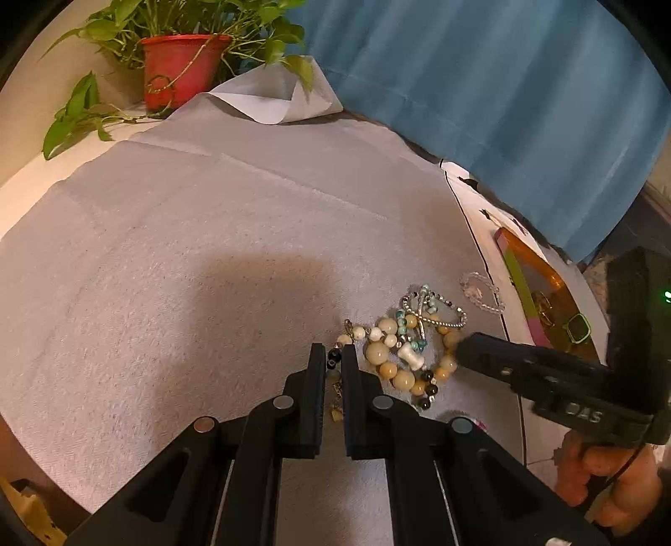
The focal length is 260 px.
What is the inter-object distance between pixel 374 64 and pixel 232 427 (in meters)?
0.594

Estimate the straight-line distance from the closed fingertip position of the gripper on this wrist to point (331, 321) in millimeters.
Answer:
35

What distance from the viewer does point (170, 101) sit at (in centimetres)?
26.5

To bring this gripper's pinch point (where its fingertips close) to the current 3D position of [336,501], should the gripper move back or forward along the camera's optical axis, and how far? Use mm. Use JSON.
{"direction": "back", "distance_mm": 37}

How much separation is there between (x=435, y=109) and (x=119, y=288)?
2.007 feet

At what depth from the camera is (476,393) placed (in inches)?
6.44

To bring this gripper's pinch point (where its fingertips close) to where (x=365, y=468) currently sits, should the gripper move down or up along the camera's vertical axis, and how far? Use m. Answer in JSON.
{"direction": "down", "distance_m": 0.061}

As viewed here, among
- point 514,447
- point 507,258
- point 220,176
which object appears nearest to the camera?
point 514,447

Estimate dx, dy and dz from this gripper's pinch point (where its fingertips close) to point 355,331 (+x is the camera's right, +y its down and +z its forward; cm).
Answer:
(1.4, -0.6, 3.0)

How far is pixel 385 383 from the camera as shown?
0.149m

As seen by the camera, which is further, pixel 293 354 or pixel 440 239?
pixel 440 239

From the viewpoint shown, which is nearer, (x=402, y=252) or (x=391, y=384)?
(x=391, y=384)

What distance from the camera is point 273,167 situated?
0.263 metres

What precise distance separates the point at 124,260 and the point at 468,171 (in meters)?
0.705

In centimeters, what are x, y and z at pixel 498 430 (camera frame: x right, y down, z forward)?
(12.9, 11.3, 14.7)

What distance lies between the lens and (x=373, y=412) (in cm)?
7.5

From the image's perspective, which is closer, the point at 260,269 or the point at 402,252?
the point at 260,269

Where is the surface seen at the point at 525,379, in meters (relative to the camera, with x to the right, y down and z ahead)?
(0.109, 0.054, 0.110)

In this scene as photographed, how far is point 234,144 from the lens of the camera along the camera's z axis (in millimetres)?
275

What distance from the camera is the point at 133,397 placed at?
0.298 feet

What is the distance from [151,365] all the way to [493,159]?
70.5 centimetres

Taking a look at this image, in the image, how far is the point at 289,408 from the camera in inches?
3.05

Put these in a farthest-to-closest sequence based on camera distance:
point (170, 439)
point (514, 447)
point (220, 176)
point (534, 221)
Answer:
point (534, 221) > point (220, 176) > point (514, 447) > point (170, 439)

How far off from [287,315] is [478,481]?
0.439 feet

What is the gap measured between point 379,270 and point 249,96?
38.0 centimetres

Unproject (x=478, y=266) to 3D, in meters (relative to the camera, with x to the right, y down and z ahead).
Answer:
(0.182, -0.023, 0.287)

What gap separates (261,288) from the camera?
16.1 centimetres
